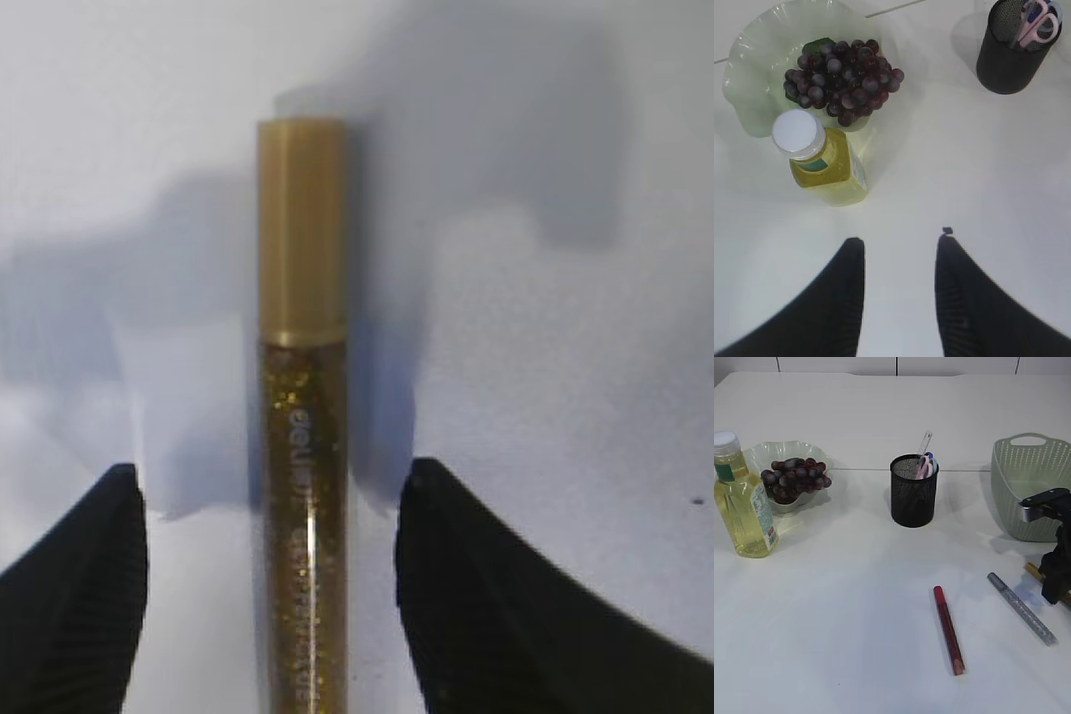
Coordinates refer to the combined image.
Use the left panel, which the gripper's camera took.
State the lateral offset of the gold glue at (302, 419) with respect to the gripper tips. Answer in a sentence. To be in line with the gold glue at (302, 419), the fingertips should slide 0.5 centimeters right.
In the tool frame, what's the up/down move from the current aim to the gold glue at (302, 419)? Answer in a sentence. The gripper's vertical error to the gold glue at (302, 419), expressed in its own frame, is 1.5 centimeters up.
